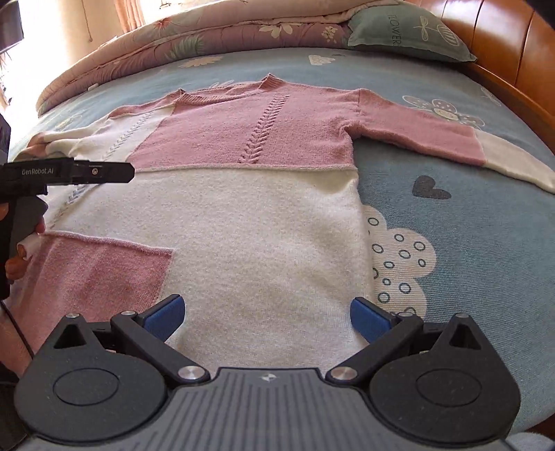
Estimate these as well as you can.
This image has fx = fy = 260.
[request] Can you tell how far the point at x=191, y=381 is from the camera in inches?
[reply] about 2.1 in
[request] What is the depth value of the point at x=101, y=164 in inches?
[reply] about 6.8 in
[request] Please report the distance between the lens and the point at x=394, y=249. Use inches.
[reply] about 7.0 in
[request] Next: the point at x=349, y=332 or the point at x=285, y=203, which is closer to the camera?
[reply] the point at x=349, y=332
[request] For the log: distance between the point at x=349, y=332 and the point at x=239, y=218 in inches?
[reply] about 4.7 in
[request] Distance between the point at x=285, y=203 and the point at x=394, y=249 please
Use inches.
[reply] about 3.7 in
[request] the camera and the point at x=239, y=218 more than 15 in apart? (yes/no)
[reply] no
[request] If I'm looking through this camera, how far away is the point at x=104, y=336 in inches?
[reply] about 3.0 in
